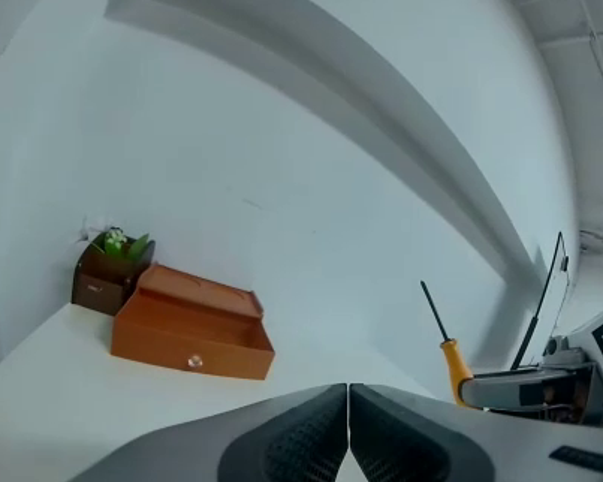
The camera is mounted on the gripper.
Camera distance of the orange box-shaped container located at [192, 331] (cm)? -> The distance between the lens and the orange box-shaped container located at [192, 331] is 45.6 centimeters.
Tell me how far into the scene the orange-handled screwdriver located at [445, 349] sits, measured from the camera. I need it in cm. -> The orange-handled screwdriver located at [445, 349] appears at a camera distance of 18.7 centimeters.
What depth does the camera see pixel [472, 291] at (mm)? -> Pixel [472, 291] sits 1063 millimeters from the camera.
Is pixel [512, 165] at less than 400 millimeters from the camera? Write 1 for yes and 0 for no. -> 0
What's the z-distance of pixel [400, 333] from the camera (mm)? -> The z-distance from the camera to pixel [400, 333] is 864 millimeters.
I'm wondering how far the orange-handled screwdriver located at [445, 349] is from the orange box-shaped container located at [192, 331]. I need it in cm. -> The actual distance between the orange box-shaped container located at [192, 331] and the orange-handled screwdriver located at [445, 349] is close to 48.0 centimeters.
